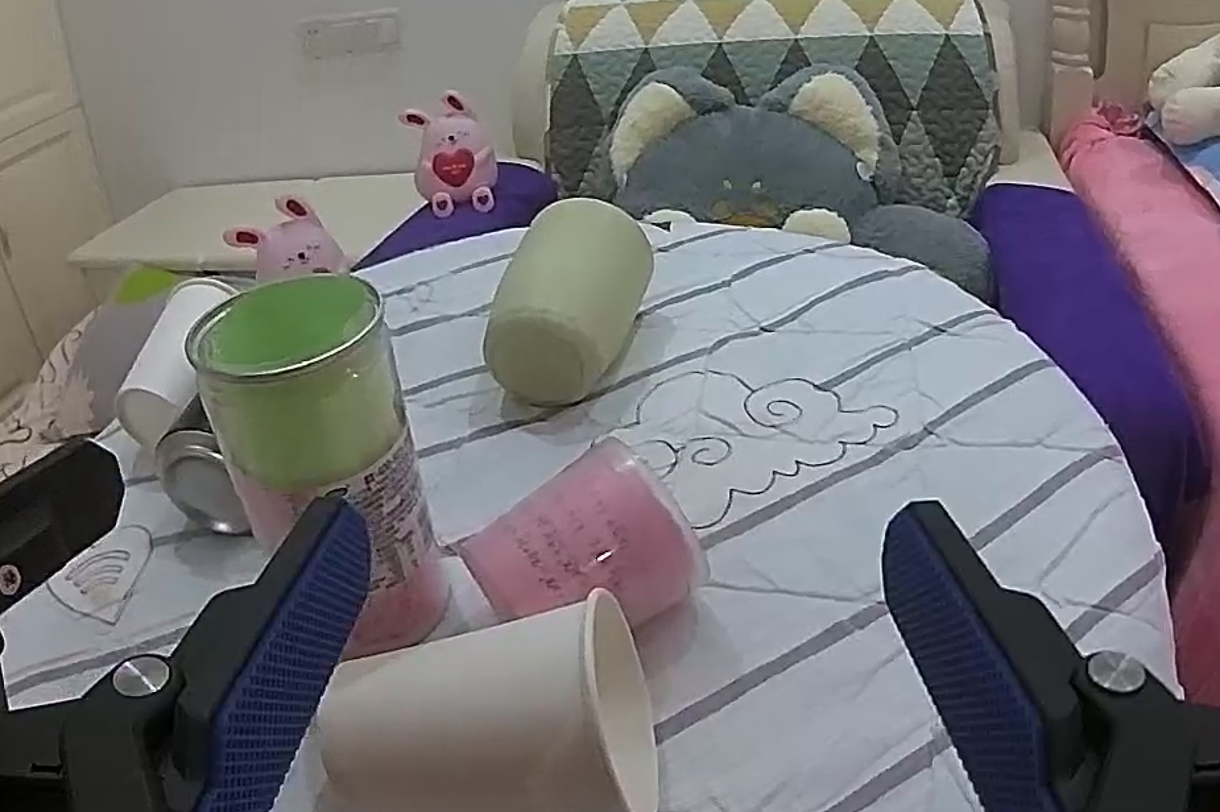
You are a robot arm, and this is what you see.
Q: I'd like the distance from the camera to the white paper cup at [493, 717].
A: 0.184 metres.
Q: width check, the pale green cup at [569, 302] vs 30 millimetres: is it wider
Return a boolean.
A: True
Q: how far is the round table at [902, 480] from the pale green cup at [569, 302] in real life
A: 0.178 metres.
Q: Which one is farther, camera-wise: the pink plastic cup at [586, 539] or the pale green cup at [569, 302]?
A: The pale green cup.
